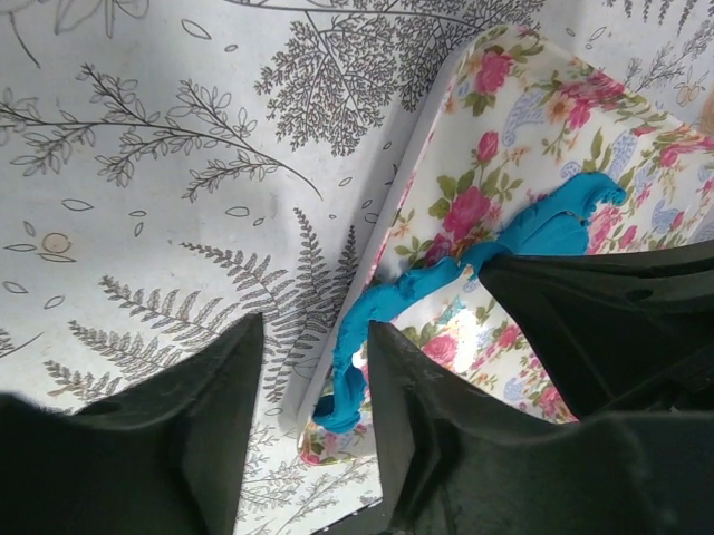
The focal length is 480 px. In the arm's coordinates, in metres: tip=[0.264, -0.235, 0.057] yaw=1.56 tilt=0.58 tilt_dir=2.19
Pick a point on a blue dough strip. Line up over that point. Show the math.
Blue dough strip: at (547, 231)
Where the gripper would land: (257, 263)
Gap right in the image ≈ 0.153 m
Gap up in the image ≈ -0.015 m (as if seen from straight overhead; perspective puts the point's pixel above the landing spot)
Image right, in the arm's axes = (cos(yaw), sin(yaw)) = (cos(1.56), sin(1.56)) = (0.011, 1.000)
Image up, in the arm's axes = (-sin(yaw), cos(yaw)) = (-1.000, 0.011)
Move = gap right × image right + gap up × image up = 0.153 × (0.011, 1.000) + (-0.015) × (-1.000, 0.011) = (0.017, 0.153) m
New position = tip + move = (0.264, -0.235) + (0.017, 0.153) = (0.281, -0.082) m
Distance to move = √(0.017² + 0.153²) = 0.154 m
Lined up before moving (within 0.02 m)? 0.154 ≥ 0.02, so no
